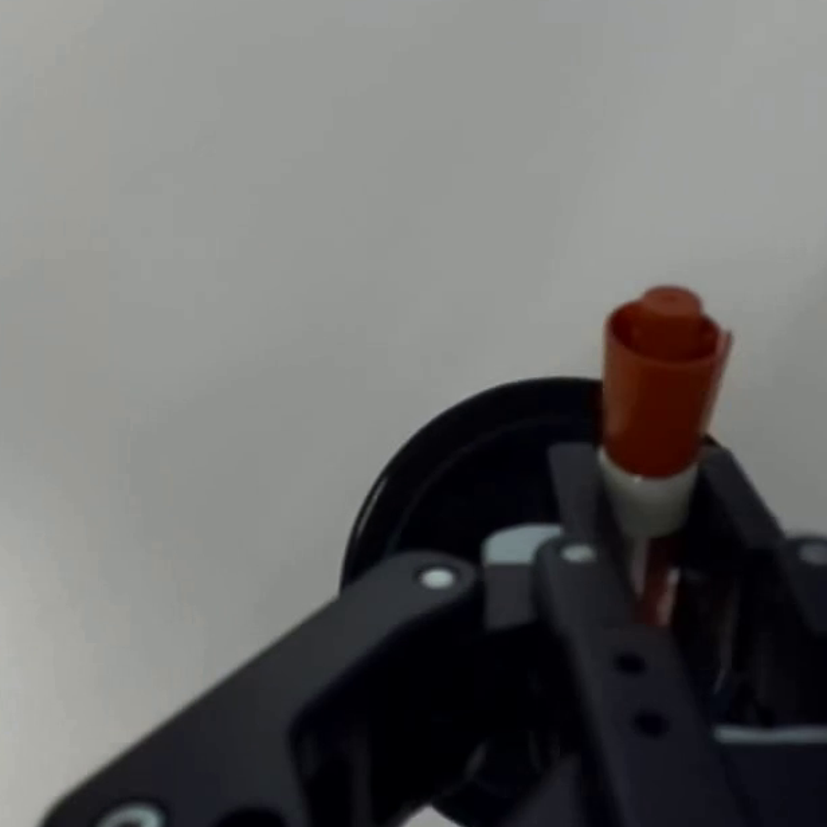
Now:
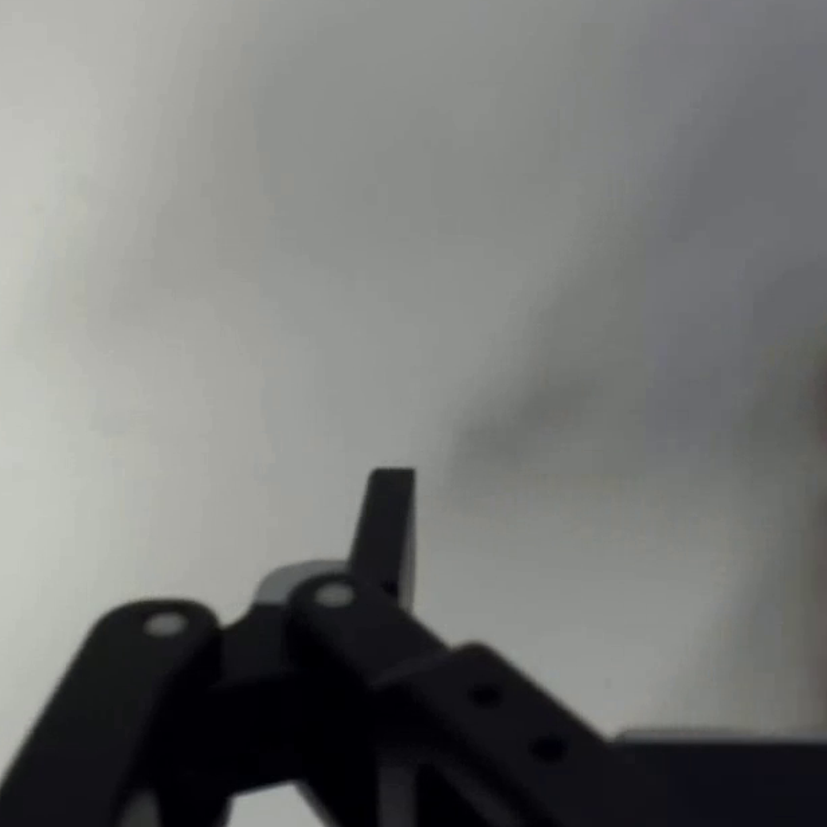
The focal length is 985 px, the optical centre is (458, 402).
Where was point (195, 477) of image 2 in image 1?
out of view
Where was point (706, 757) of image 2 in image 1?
on the gripper
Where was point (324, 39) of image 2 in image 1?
out of view
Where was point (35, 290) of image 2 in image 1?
out of view
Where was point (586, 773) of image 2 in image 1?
on the gripper
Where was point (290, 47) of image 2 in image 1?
out of view
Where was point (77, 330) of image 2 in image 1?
out of view
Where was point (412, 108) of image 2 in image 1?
out of view
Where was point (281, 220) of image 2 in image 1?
out of view
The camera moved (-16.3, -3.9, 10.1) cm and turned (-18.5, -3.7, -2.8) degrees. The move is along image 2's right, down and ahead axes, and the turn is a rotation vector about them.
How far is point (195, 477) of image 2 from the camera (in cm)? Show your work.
Same point in image 1: out of view, so can't triangulate
Depth by eye ≈ 19.9 cm
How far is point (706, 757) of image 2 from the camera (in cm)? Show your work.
Same point in image 1: it moves with the camera, so can't triangulate
Depth by eye ≈ 9.3 cm
